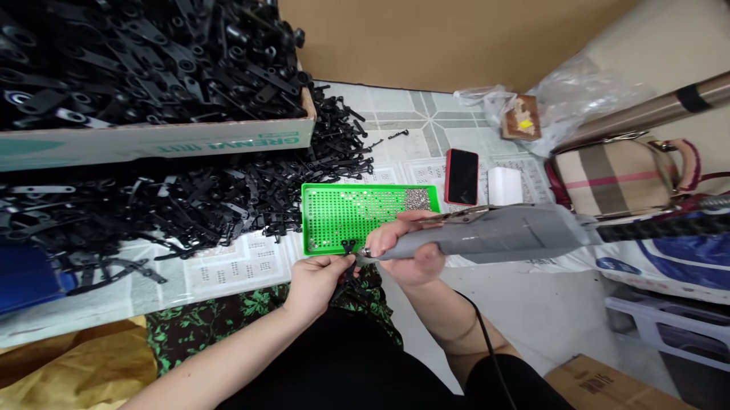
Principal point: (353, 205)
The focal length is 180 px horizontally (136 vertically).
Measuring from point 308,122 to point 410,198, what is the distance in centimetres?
25.4

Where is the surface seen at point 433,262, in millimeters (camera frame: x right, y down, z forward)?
(62, 58, 137)

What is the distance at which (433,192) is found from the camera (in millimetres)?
336

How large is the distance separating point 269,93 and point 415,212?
0.18m

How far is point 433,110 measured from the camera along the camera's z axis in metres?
0.41

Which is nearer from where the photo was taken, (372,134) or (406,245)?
(406,245)

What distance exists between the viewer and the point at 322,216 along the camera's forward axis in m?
0.30

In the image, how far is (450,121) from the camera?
16.54 inches

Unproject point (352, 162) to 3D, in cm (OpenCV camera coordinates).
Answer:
(0.0, -10.6, 32.3)

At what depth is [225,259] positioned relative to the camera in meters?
0.27

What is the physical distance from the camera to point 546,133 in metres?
0.43

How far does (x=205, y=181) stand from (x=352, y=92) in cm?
36.1

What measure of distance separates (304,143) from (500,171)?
426 mm

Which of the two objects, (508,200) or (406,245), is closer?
(406,245)

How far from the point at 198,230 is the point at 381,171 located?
0.33 m

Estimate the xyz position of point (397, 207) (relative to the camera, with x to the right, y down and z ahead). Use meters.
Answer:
(0.085, 0.002, 0.336)

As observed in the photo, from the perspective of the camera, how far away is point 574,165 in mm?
425

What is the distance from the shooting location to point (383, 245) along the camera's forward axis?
17.5cm

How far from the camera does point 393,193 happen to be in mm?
341

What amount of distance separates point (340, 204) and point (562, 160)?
22.69 inches

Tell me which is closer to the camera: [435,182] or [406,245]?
[406,245]
